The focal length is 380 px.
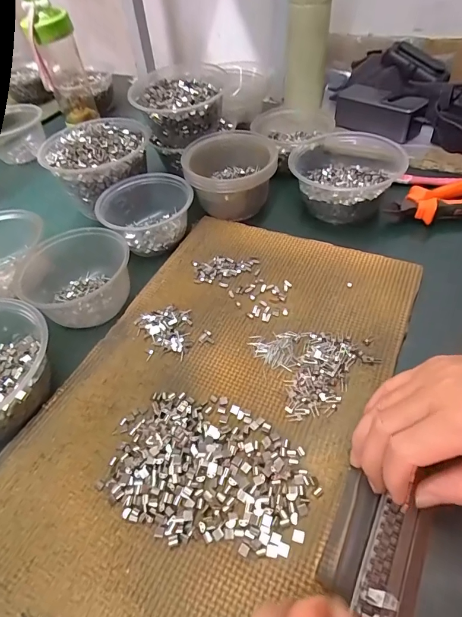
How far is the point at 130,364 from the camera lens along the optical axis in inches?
14.04

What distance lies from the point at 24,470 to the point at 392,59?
0.738m

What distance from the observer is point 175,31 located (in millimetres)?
831

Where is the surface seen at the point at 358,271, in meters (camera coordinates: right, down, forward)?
(0.136, -0.039, 0.400)

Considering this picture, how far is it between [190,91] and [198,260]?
240 millimetres

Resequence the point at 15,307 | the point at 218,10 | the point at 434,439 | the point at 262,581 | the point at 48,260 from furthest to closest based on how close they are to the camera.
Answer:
the point at 218,10, the point at 48,260, the point at 15,307, the point at 262,581, the point at 434,439

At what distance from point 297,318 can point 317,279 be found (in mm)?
58

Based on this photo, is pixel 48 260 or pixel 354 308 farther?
pixel 48 260

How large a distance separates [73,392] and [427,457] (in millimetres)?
284

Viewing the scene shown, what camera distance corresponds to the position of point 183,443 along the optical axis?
290 millimetres

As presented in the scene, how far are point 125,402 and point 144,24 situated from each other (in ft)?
2.667

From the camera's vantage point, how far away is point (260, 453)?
28.6 centimetres

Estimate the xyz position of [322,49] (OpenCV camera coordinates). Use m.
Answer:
(0.146, -0.411, 0.598)

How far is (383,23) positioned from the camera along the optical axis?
705 millimetres

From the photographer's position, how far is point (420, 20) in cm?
66.3

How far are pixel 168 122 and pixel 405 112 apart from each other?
336mm

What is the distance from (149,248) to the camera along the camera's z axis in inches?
17.71

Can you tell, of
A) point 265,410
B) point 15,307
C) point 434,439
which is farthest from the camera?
point 15,307

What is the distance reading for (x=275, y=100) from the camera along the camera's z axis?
0.717 metres

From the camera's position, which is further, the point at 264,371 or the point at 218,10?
the point at 218,10

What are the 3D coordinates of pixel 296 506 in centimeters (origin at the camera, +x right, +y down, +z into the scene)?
(4.4, 13.5, 25.7)

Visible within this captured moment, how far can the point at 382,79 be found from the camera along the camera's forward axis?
23.31 inches

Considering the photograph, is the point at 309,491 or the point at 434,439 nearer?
the point at 434,439
